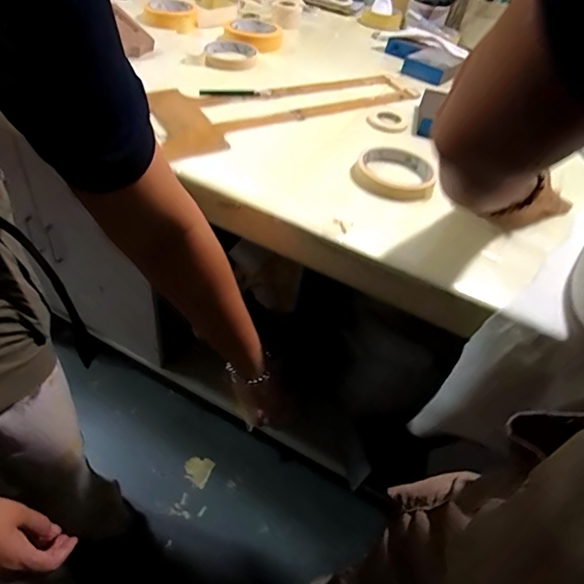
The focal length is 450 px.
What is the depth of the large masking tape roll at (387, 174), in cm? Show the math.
Endpoints: (352, 166), (435, 184)
Real span ≈ 9.7 cm
Span in the image = √((435 − 352)² + (184 − 166)²) = 85 px
Distance = focal length × real span / span in the image = 450 × 9.7 / 85 = 51.4 cm
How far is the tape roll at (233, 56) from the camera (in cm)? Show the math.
Endpoints: (203, 52), (256, 57)
Real span ≈ 8.3 cm
Span in the image = √((256 − 203)² + (57 − 52)²) = 53 px
Distance = focal length × real span / span in the image = 450 × 8.3 / 53 = 70.5 cm
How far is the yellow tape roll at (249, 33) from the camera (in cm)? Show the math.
Endpoints: (231, 21), (280, 46)
Real span ≈ 9.3 cm
Span in the image = √((280 − 231)² + (46 − 21)²) = 55 px
Distance = focal length × real span / span in the image = 450 × 9.3 / 55 = 76.1 cm
